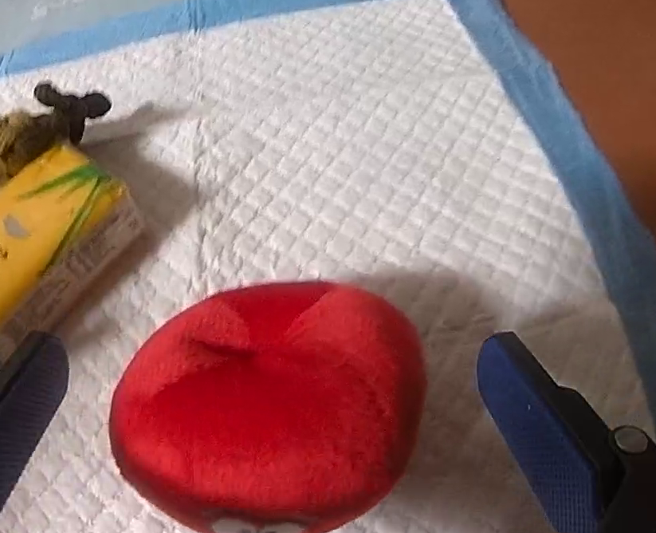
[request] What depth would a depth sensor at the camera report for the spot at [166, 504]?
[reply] 8.3 cm
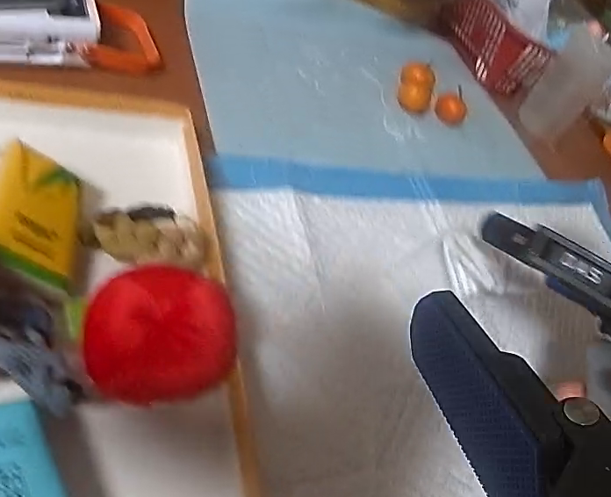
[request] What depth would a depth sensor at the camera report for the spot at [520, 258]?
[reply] 28.8 cm
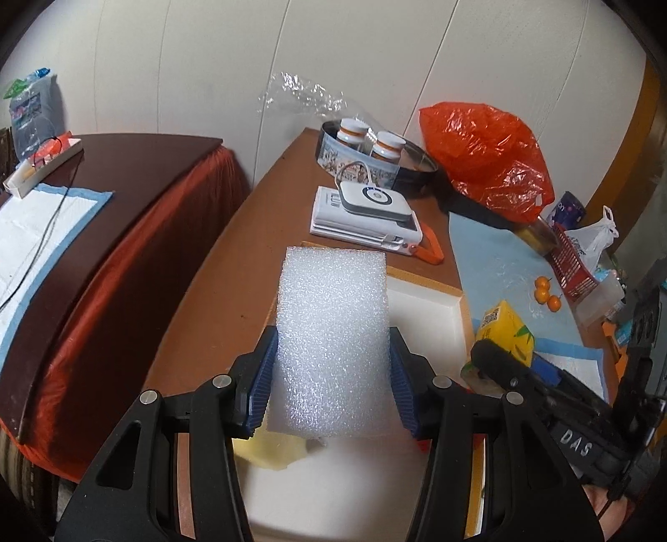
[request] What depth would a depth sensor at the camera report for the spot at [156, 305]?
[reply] 43.7 cm
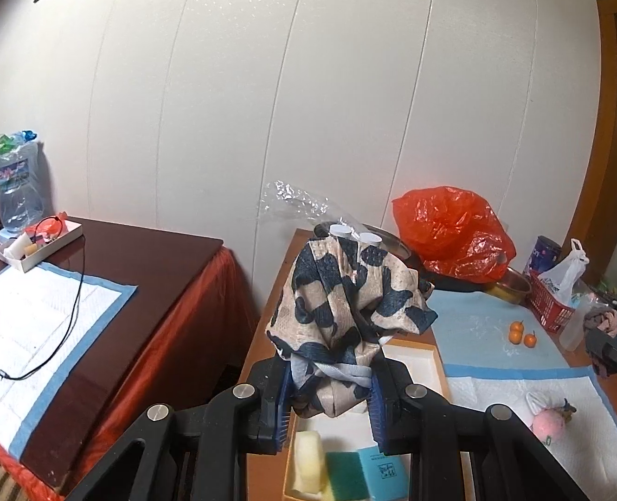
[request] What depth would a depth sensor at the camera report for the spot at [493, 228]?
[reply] 61.1 cm
